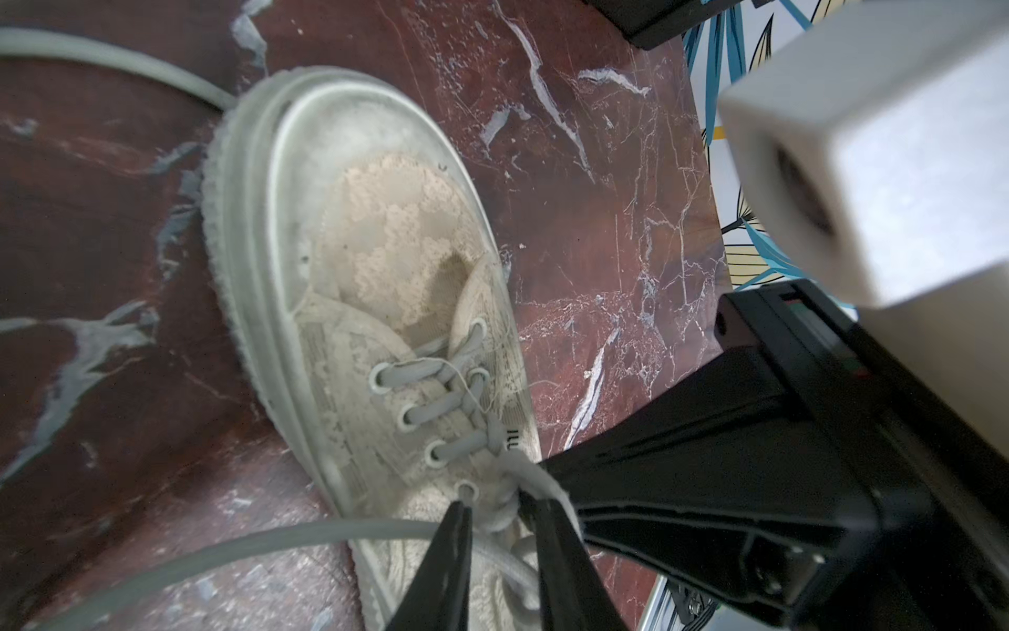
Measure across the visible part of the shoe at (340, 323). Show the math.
Real size ≈ 9.0 cm
Edge pixels: (239, 350), (504, 280)
Size in the image = √((504 − 239)² + (350 − 280)²) = 274 px
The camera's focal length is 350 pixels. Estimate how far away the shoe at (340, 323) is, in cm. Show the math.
Distance = focal length × real size / size in the image = 350 × 9.0 / 274 = 11.5 cm
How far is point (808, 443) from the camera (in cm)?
7.9
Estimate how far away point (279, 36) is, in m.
0.134
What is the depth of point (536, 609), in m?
0.112
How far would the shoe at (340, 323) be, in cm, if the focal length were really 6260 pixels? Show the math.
Distance = focal length × real size / size in the image = 6260 × 9.0 / 274 = 205.6 cm
